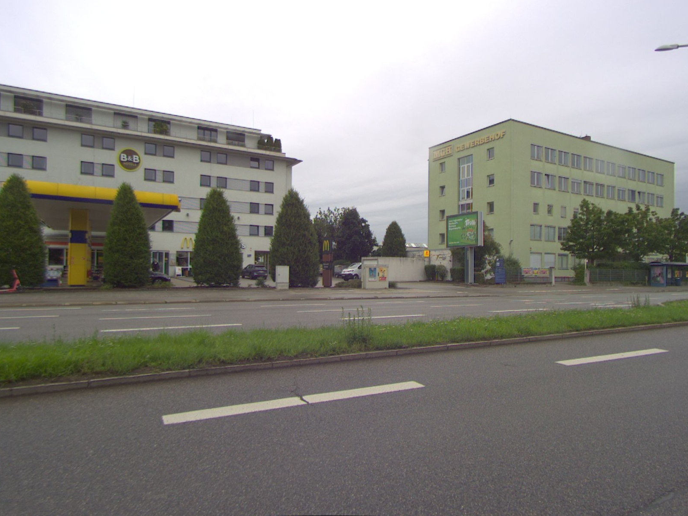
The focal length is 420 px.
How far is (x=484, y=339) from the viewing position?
8.01 m

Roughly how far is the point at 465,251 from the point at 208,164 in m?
31.6

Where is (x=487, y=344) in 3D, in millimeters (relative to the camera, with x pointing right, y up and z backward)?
(2614, -1512, -7805)

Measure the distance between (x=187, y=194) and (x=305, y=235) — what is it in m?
27.4

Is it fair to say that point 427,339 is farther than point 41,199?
No

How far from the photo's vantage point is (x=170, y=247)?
1886 inches

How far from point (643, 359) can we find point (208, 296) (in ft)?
53.6

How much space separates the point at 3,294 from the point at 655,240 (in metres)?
58.2

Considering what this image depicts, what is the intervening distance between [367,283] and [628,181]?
57596mm

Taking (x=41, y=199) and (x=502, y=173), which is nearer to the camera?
(x=41, y=199)

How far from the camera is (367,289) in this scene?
25684 mm

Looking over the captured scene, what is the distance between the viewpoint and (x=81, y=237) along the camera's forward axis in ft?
86.1

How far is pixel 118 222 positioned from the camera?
21947 mm

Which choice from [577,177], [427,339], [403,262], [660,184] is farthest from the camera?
[660,184]

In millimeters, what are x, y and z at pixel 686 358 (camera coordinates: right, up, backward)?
(5609, -1588, -7102)

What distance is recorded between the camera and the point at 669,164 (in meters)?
72.7

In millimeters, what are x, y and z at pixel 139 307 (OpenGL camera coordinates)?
(-6809, -1588, -13885)

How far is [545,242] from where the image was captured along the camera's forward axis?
5557cm

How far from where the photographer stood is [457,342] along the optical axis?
7.65 m

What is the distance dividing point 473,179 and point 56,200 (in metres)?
47.1

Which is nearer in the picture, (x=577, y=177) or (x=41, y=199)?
(x=41, y=199)

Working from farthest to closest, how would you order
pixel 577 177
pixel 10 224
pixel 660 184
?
pixel 660 184, pixel 577 177, pixel 10 224

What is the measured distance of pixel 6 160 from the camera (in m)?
40.3
